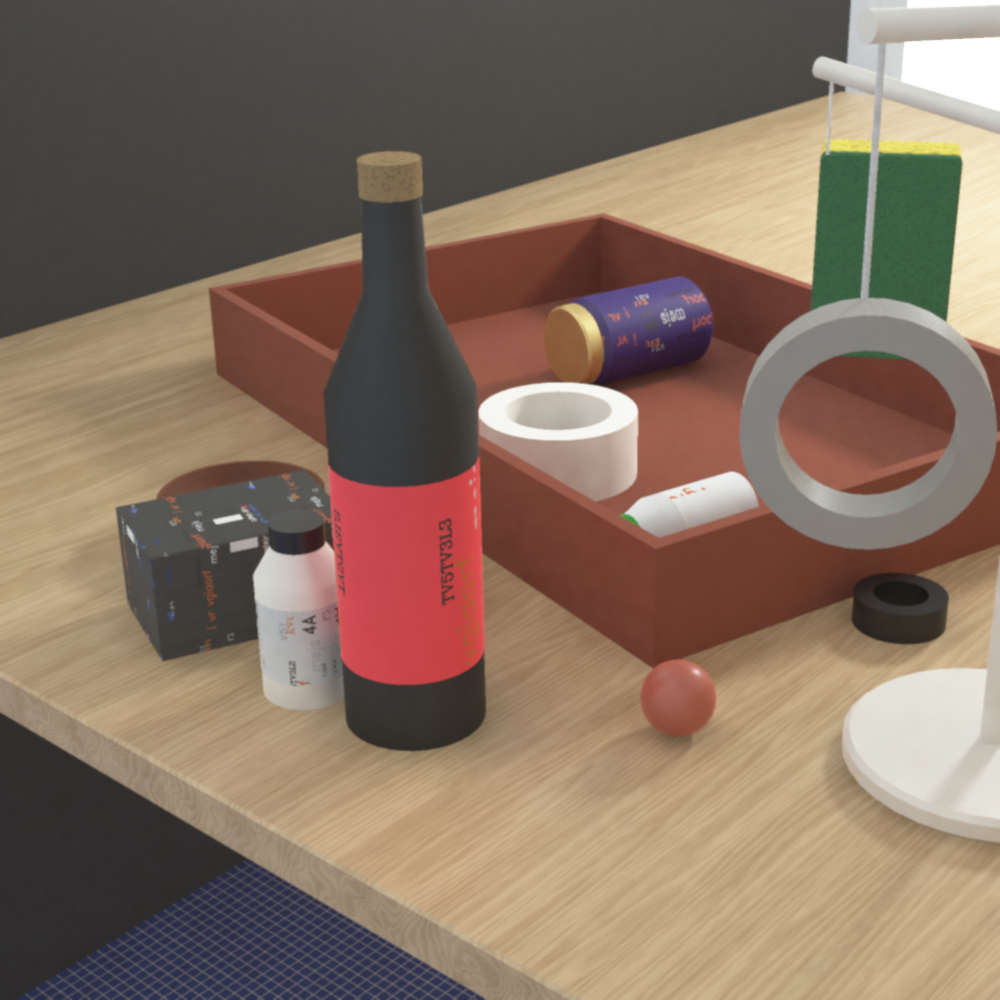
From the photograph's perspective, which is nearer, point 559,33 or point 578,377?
point 578,377

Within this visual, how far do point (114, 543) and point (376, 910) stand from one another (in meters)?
0.421

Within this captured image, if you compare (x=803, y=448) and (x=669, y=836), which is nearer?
(x=669, y=836)

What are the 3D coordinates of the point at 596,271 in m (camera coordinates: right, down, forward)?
(0.091, -0.215, 1.577)

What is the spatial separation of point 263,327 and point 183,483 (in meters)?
0.212

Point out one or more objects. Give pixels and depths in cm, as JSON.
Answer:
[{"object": "bottle", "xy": [299, 614], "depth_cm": 88.7}]

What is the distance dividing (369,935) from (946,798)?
1114mm

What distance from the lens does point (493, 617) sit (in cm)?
100.4

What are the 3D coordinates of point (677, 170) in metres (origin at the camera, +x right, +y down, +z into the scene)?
(0.216, -0.402, 2.044)

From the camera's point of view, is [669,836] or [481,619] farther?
[481,619]

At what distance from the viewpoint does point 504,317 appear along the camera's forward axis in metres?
1.522

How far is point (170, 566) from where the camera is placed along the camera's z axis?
3.093 ft

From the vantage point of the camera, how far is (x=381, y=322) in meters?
0.796

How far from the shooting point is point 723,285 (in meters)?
1.431

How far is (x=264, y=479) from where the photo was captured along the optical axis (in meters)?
1.034

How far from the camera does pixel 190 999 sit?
1717mm

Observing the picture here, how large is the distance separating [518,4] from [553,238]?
0.490 meters

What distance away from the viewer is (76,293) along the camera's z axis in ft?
5.099
